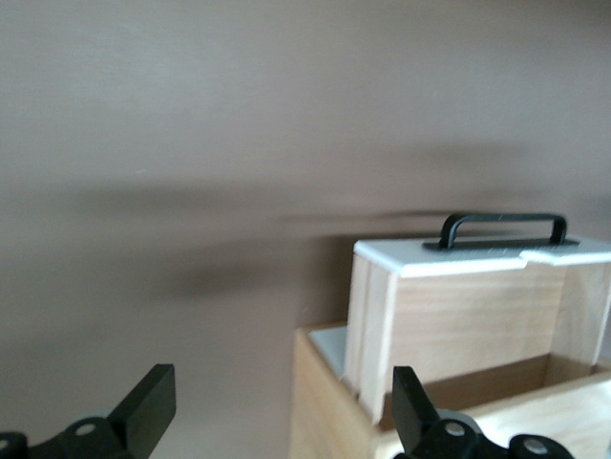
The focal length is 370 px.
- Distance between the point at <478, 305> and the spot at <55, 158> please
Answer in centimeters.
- Approximately 47.3 centimetres
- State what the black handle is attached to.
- The black handle is on the white panel of the wooden structure.
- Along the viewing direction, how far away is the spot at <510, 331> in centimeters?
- Approximately 47.1 centimetres
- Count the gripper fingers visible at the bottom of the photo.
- Two
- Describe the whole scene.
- A light wooden box-like structure with an open compartment stands at the right, in front of a plain grey-brown surface with blurry shadows. A white panel with a black handle is part of it. Two black gripper fingers reach in from the bottom of the photo.
